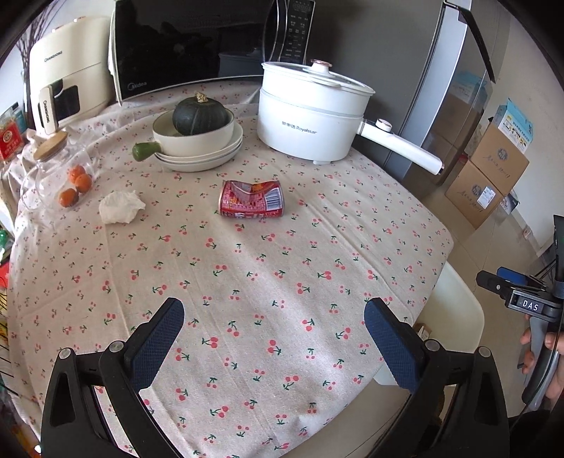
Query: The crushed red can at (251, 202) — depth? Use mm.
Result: 271 millimetres
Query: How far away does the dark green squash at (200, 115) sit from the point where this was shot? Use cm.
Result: 29.9 centimetres
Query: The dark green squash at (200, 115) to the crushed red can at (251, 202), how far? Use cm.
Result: 18.2 centimetres
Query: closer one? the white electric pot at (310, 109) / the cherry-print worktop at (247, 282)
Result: The cherry-print worktop
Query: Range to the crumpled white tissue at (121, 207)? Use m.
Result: 0.250 metres
